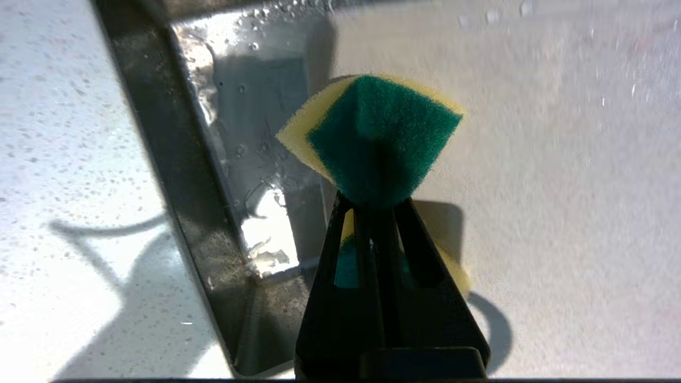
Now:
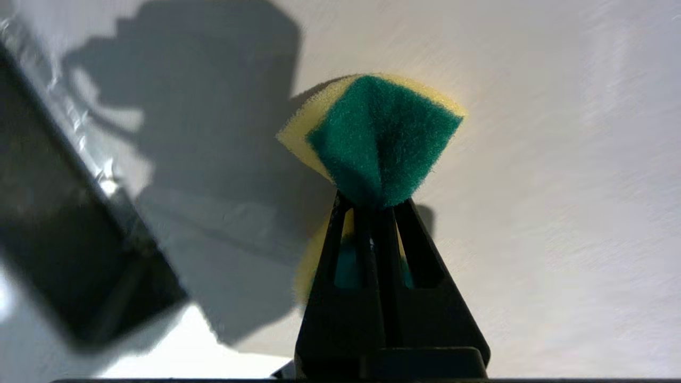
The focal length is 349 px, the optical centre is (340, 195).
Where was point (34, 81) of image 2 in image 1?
[206, 115]
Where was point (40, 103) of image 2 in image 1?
[206, 134]
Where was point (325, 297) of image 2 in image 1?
on the gripper
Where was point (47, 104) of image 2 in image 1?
[211, 135]
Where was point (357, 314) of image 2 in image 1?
on the gripper
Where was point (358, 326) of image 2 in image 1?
on the gripper
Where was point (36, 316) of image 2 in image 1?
[212, 339]
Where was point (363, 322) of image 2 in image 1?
on the gripper
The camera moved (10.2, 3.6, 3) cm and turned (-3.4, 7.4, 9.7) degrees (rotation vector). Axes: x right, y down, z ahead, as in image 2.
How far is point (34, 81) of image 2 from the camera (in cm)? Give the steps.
Same point in image 1: (206, 115)
Lens distortion: small
Without the rotation = (206, 115) rotated by (3.4, -7.4, -9.7) degrees = (134, 117)
Shift in x = 134 - 34 = 100 px
Pixels from centre = 134 - 340 = -206 px
Depth = (focal length * move right - pixels from centre * move ahead) / shift = (349 * 10.2 - (-206) * 3) / 100 = (3559.8 - (-618)) / 100 = 4177.8 / 100 = 41.8 cm
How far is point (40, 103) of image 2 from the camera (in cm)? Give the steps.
Same point in image 1: (206, 134)
Lens distortion: small
Without the rotation = (206, 134) rotated by (3.4, -7.4, -9.7) degrees = (139, 137)
Shift in x = 139 - 40 = 99 px
Pixels from centre = 139 - 340 = -201 px
Depth = (focal length * move right - pixels from centre * move ahead) / shift = (349 * 10.2 - (-201) * 3) / 99 = (3559.8 - (-603)) / 99 = 4162.8 / 99 = 42.0 cm
